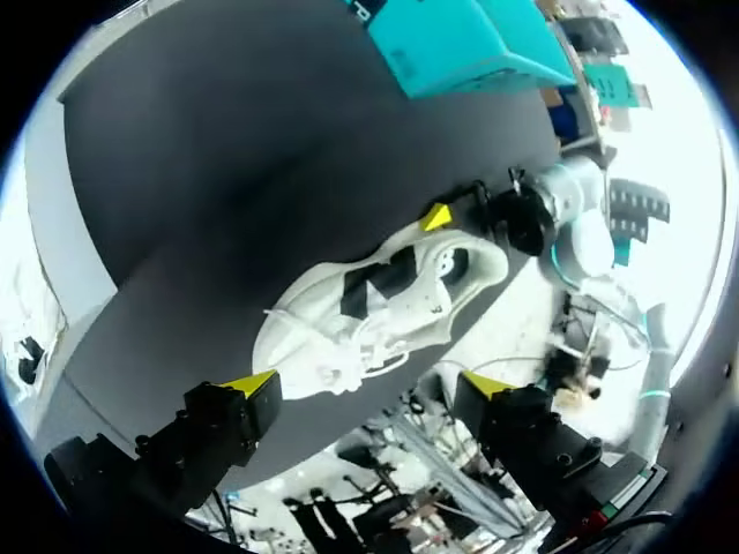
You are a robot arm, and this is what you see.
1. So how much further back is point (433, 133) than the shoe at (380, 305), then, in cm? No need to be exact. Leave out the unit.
7
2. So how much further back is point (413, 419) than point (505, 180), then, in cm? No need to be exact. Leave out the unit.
64
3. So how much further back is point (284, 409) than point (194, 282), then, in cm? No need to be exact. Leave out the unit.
8
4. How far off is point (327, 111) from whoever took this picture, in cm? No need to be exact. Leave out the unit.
21
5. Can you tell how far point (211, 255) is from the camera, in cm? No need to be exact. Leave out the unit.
20
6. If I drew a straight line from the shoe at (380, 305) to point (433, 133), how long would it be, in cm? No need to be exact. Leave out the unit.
25
